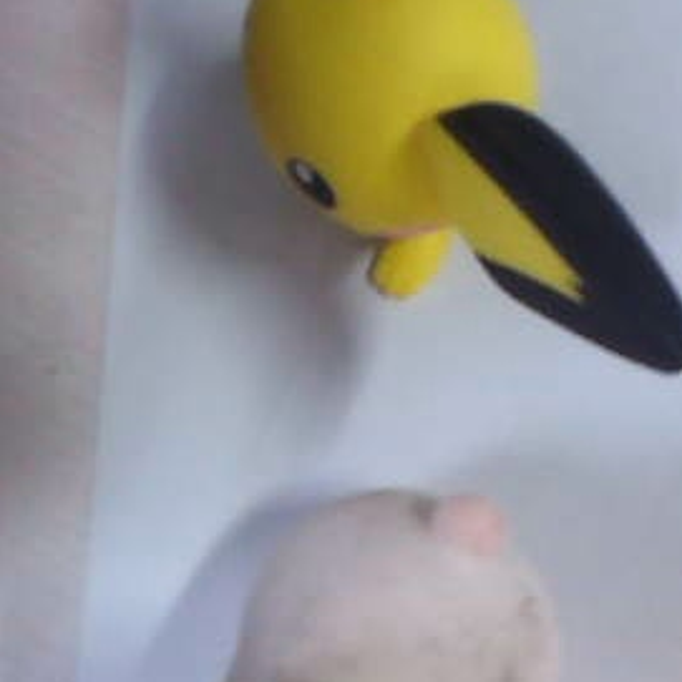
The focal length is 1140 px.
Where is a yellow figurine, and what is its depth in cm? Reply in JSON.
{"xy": [386, 41], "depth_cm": 10.2}
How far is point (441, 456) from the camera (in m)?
0.143
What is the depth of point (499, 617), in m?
0.112
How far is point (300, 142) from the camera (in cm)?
11.0
